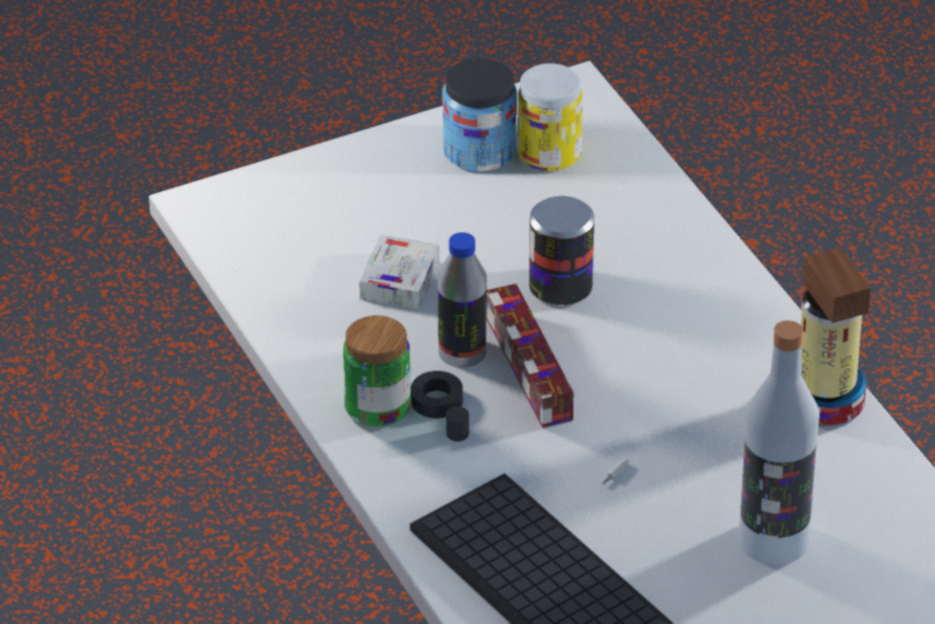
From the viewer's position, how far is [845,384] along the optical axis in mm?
4388

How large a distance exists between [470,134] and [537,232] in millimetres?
245

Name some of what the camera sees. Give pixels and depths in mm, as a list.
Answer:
- bottle [462, 304]: 4427 mm
- jar [376, 370]: 4354 mm

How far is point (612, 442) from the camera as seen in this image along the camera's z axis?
4397mm

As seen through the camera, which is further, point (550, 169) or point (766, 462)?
point (550, 169)

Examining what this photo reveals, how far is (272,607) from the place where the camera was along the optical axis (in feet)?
16.86

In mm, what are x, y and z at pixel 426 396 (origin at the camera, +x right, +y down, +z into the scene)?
(-46, 94, 4425)

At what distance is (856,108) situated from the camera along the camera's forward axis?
591.8 cm

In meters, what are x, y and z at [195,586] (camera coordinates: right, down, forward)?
(-0.353, 0.356, 5.167)

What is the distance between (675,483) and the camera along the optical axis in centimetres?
434.8

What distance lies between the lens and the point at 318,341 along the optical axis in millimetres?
4523

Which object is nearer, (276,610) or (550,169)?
(550,169)

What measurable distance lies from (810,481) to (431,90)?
1.88 m

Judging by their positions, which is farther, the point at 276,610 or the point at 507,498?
the point at 276,610

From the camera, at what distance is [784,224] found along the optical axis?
5.72 meters

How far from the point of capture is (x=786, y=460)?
163.48 inches

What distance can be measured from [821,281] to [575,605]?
1.484 feet

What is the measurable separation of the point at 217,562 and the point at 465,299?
0.91 metres
